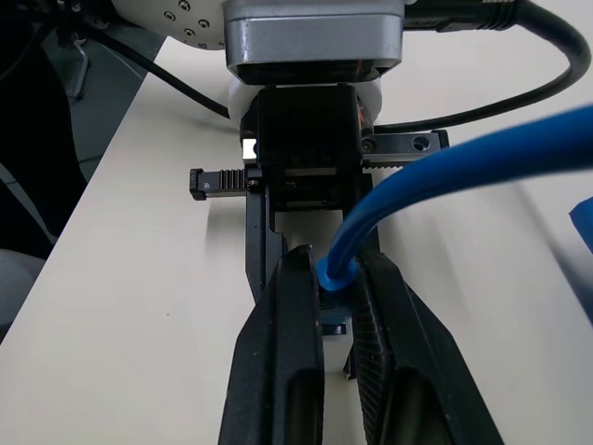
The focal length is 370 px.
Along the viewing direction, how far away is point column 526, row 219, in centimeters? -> About 18.5 centimeters
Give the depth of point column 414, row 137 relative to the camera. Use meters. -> About 0.138 meters
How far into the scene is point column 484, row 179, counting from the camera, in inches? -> About 1.8 inches
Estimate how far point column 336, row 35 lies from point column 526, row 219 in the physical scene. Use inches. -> About 6.1 inches
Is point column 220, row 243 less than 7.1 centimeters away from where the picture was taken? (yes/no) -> No
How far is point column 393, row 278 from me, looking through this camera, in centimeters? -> About 7.5 centimeters
